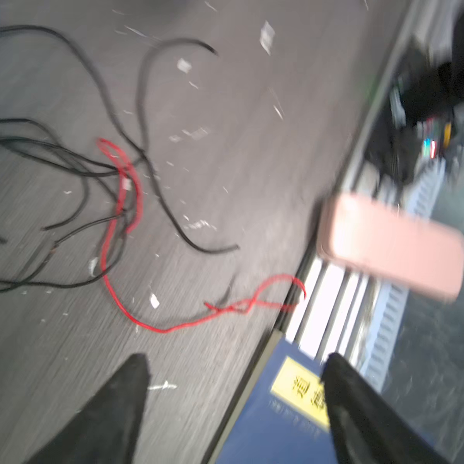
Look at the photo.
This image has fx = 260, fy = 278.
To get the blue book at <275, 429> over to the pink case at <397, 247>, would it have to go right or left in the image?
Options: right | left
right
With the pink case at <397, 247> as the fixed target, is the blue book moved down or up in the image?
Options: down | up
up
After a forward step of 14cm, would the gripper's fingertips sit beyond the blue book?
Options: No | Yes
Yes
